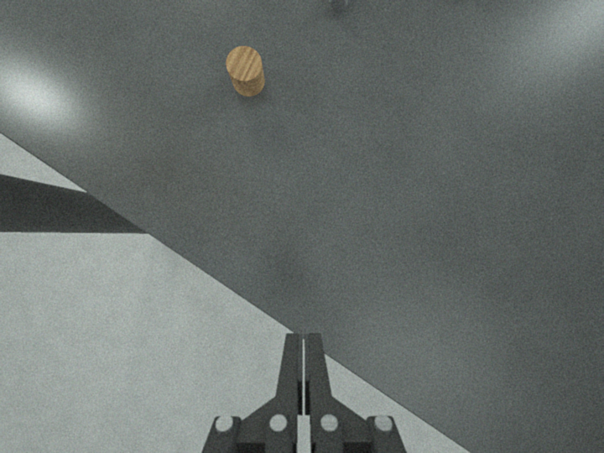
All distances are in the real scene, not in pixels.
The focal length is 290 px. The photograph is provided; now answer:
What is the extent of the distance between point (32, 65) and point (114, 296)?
948 mm

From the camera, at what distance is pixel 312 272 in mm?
338

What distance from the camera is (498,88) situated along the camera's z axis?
353 millimetres

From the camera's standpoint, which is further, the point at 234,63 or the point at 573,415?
the point at 573,415

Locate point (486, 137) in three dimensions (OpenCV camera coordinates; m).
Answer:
(0.220, -0.107, 0.350)

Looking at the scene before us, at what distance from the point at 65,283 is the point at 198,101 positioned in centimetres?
110.5

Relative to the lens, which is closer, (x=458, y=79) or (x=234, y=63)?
(x=234, y=63)

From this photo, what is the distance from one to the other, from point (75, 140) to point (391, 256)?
382 millimetres

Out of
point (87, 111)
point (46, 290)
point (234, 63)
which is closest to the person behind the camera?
point (234, 63)

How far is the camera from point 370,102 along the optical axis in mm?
346

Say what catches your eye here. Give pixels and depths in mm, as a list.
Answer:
- cylinder (246, 70): 307 mm

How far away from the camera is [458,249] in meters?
0.345

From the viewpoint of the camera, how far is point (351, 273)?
339mm

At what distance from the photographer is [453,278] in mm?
344

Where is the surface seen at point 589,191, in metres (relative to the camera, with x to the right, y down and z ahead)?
(0.345, -0.042, 0.353)

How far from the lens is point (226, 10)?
343 millimetres

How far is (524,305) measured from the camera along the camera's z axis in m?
0.346

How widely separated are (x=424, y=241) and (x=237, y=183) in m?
0.227
